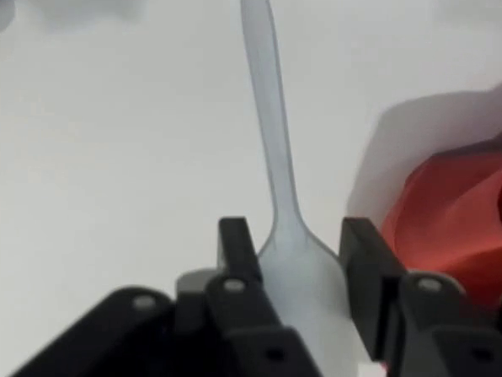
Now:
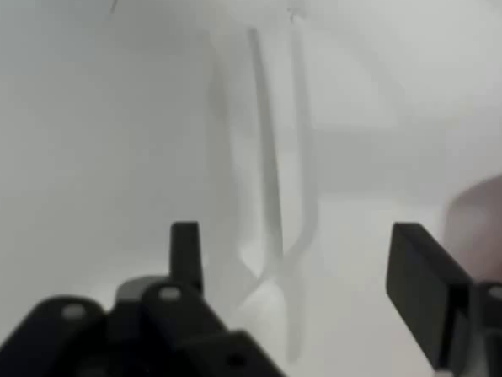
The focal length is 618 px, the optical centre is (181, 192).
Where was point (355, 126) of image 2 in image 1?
[322, 47]
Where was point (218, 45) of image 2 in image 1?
out of view
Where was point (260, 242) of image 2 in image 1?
[234, 121]
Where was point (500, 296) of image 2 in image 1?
on the gripper
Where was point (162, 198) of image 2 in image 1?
[165, 80]
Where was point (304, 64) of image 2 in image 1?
out of view
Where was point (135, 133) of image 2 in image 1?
[149, 30]
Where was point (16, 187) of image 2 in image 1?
[52, 58]
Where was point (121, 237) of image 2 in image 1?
[130, 104]
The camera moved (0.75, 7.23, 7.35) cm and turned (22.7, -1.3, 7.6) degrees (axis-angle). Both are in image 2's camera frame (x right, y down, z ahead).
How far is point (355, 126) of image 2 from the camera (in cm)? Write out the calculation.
Match in image 1: (322, 47)
Lens distortion: small
Corrected for the turn = (322, 47) rotated by (-22.7, 1.3, -7.6) degrees = (330, 276)
Parallax in y = 276 − 126 = 150 px
Pixels from centre = 276 − 192 = 84 px
Depth = (focal length × move down − pixels from centre × move ahead) / parallax = (618 × 7.23 − 84 × 7.35) / 150 = (4468.14 − 617.4) / 150 = 3850.74 / 150 = 25.7 cm
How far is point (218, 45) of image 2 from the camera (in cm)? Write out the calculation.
Match in image 1: out of view, so can't triangulate
Depth ≈ 24.6 cm
